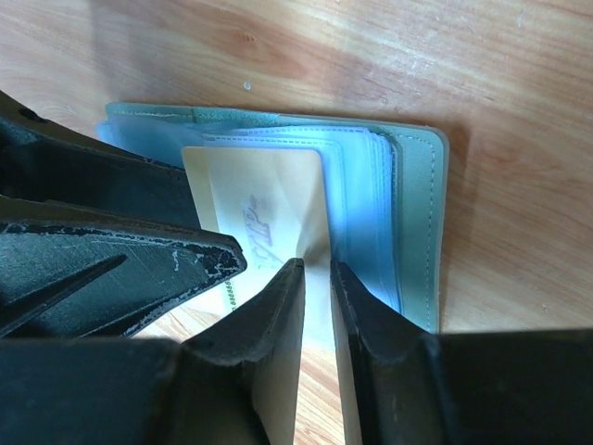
Input: Depth-wise, how much farther is point 298,151 than point 435,65 in centimetres?
Output: 2.6 centimetres
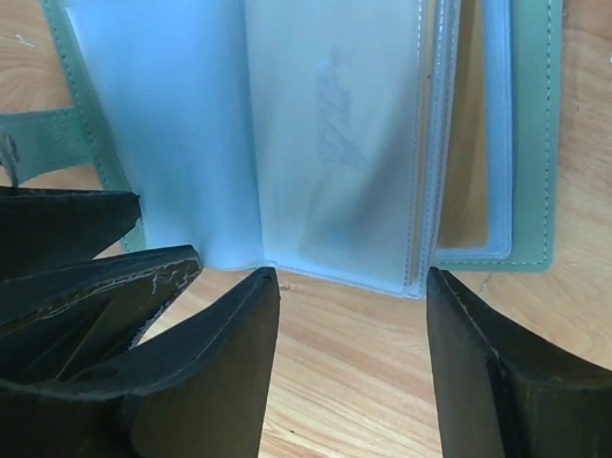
Input: Depth-wise, how much farther is point 43,309 than point 201,416 in centimetres?
Output: 4.5 centimetres
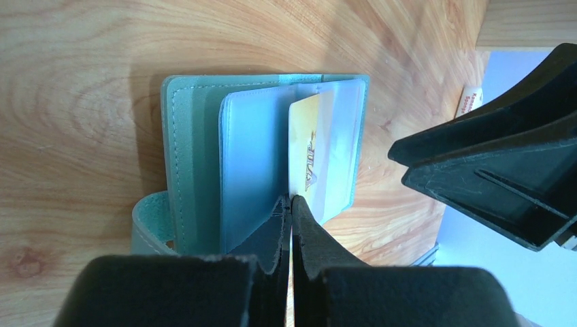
Input: Depth-wise, how much farther is point 299,212 than point 277,310 in centimetres?
Output: 6.1 centimetres
